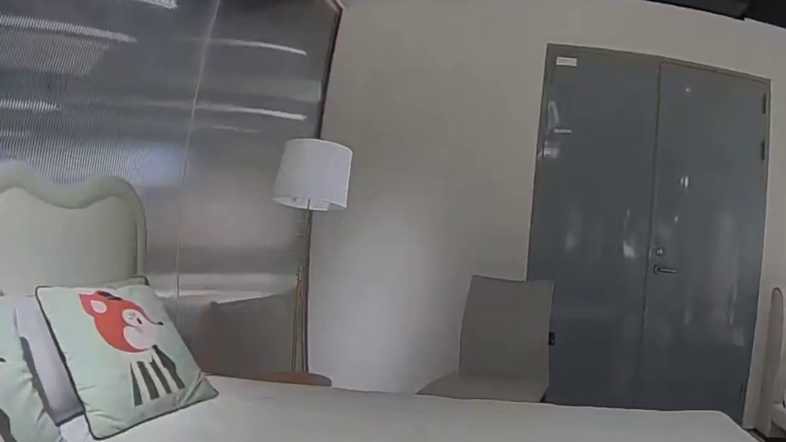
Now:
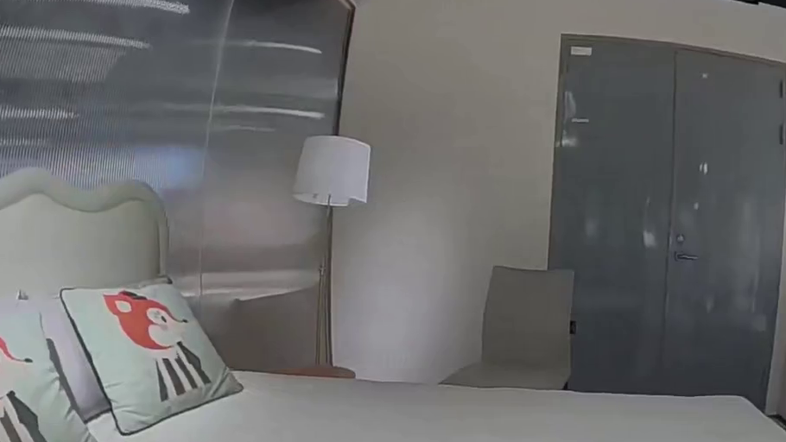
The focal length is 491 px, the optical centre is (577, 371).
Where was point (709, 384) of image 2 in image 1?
[686, 397]
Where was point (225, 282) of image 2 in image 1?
[202, 284]
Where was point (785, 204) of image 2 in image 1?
[765, 219]
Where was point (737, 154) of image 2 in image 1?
[718, 168]
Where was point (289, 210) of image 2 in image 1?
[269, 212]
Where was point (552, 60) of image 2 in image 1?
[537, 70]
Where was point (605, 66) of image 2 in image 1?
[589, 77]
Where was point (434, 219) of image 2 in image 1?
[414, 227]
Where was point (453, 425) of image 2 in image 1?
[431, 436]
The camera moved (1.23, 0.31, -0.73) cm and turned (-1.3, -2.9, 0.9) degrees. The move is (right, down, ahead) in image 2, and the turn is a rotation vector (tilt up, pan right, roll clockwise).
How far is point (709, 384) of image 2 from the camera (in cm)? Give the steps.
Match in image 1: (686, 397)
Lens distortion: small
Without the rotation = (686, 397) rotated by (1.3, 2.9, -0.9) degrees = (713, 384)
Shift in x = 713 - 709 = 4 px, too small to triangulate
Depth ~ 303.2 cm
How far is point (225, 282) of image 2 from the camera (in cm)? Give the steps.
Match in image 1: (202, 284)
Lens distortion: too large to triangulate
Depth ~ 178.2 cm
